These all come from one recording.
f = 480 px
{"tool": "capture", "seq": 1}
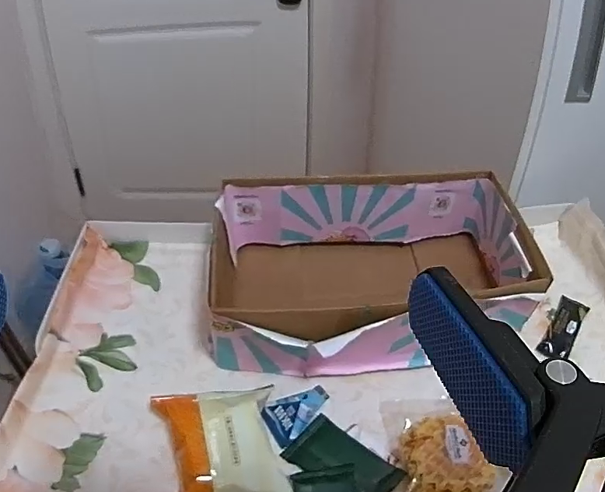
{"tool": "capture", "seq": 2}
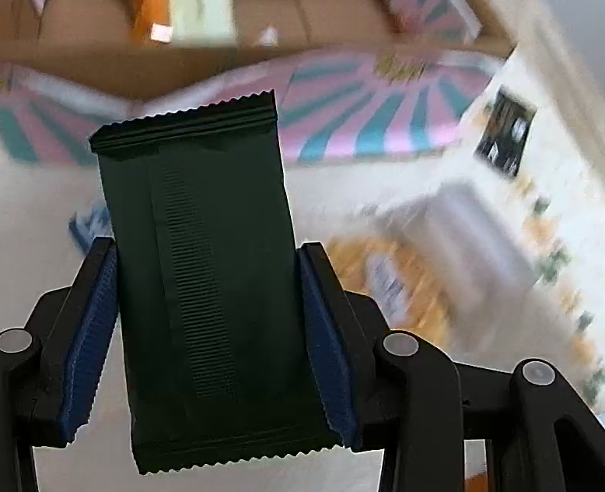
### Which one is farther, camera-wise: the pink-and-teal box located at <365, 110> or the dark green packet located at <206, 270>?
The pink-and-teal box.

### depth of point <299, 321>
~4.5 inches.

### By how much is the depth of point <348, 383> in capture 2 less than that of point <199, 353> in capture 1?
15.3 inches.

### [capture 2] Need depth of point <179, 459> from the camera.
~4.2 inches.

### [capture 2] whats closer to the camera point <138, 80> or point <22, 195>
Point <138, 80>.

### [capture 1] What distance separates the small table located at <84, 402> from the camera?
~16.2 inches.

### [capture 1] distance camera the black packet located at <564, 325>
~19.1 inches.

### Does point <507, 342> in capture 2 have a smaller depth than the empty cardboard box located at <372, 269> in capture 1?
Yep.

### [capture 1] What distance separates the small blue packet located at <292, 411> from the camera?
~16.0 inches.

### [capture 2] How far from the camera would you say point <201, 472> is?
~8.5 inches.

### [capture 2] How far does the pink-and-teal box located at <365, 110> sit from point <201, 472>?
~8.8 inches.

